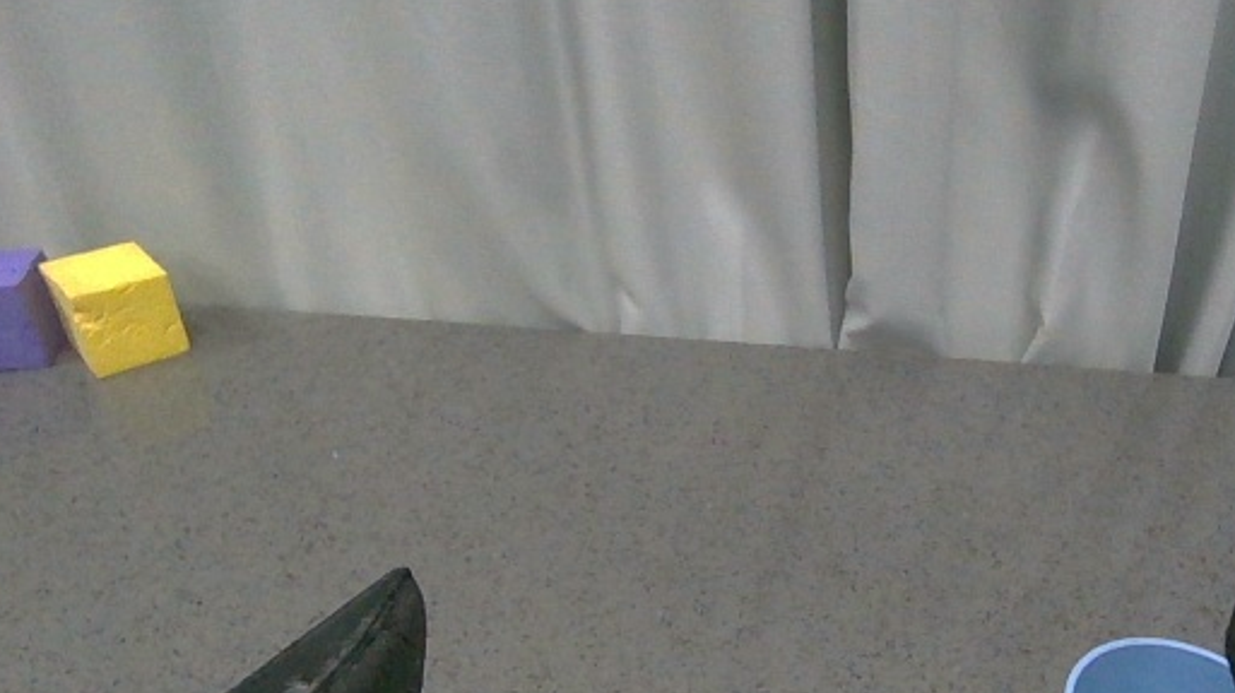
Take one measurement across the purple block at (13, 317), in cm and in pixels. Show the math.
Actual size ≈ 7.8 cm
Edge pixels: (10, 251), (16, 369)
Size in the image = √((16 - 10)² + (369 - 251)²) = 118 px
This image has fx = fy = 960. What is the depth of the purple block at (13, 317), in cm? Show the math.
Distance = focal length · actual size / size in the image = 960 · 7.8 / 118 = 63.5 cm
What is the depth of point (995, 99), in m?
0.61
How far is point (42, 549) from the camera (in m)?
0.49
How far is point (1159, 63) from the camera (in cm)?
57.1
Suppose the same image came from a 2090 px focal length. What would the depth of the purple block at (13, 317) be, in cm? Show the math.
Distance = focal length · actual size / size in the image = 2090 · 7.8 / 118 = 138.2 cm
